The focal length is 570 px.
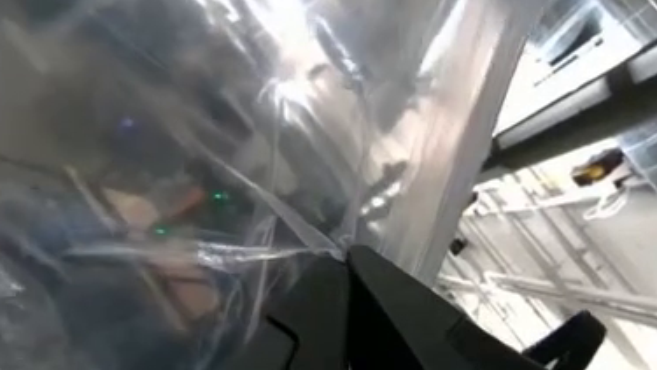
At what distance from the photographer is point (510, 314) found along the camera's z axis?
5.16 metres

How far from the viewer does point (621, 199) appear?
346.7 cm

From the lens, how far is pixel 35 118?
6.79 inches

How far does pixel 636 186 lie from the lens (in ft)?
10.92

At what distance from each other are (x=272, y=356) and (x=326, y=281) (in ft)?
0.08

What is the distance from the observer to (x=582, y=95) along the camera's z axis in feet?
6.57

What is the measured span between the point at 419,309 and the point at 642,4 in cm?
253.2

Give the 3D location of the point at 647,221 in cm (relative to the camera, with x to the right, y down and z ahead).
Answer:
(182.5, 21.1, 340.1)

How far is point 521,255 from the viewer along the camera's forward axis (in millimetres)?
5091

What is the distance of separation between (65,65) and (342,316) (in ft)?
0.46

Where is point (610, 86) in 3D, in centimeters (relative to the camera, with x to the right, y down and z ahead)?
(87.0, -30.5, 181.8)

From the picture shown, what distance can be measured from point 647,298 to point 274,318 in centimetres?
438.5

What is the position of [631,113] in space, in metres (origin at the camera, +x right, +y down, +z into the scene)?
(0.917, -0.219, 1.789)

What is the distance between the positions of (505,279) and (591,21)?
10.085 feet

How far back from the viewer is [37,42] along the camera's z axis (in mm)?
173

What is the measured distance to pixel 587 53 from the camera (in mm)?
2425

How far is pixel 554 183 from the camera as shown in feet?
13.17
